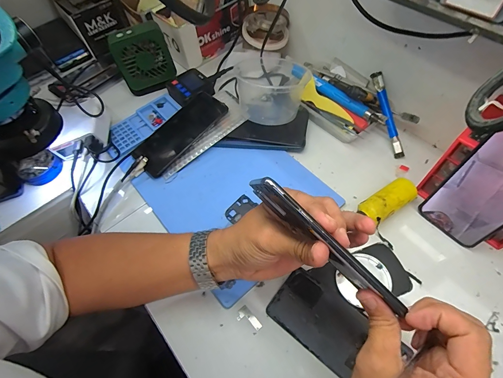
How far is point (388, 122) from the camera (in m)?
0.438
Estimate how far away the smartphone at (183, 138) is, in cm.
46.7
